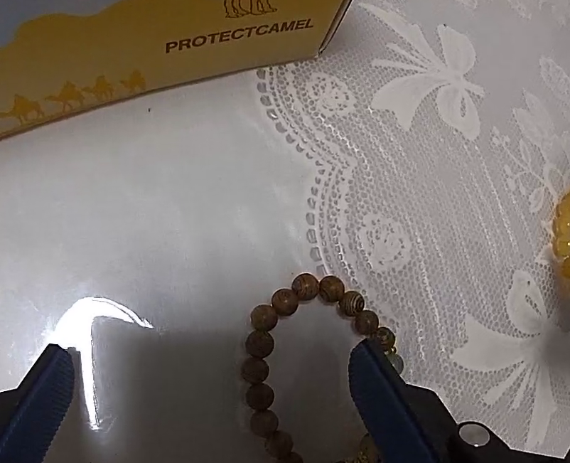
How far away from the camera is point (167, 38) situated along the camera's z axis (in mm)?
121

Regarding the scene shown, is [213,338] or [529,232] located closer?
[213,338]

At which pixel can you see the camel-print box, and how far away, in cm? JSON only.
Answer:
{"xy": [15, 7], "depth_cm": 8.0}

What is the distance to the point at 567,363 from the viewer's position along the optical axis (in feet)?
0.521

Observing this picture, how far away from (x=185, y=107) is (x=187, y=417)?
0.102 meters

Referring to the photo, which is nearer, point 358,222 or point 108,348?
point 108,348

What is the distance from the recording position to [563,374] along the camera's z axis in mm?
157

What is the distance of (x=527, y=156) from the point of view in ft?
0.609

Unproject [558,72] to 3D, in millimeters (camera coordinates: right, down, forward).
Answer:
(175, -97, 221)

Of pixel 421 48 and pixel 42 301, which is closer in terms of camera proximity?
pixel 42 301

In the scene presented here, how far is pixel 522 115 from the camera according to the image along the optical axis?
194 millimetres

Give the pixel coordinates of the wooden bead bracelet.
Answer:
(314,378)

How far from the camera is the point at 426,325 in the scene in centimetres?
14.5

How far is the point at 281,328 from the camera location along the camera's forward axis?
0.431 feet

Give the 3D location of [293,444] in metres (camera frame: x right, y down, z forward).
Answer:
(0.004, 0.063, 0.120)

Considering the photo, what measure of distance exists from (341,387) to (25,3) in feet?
0.459

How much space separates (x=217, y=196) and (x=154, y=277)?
0.108 feet

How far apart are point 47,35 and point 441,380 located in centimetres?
16.3

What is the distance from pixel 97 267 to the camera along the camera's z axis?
12.2 centimetres
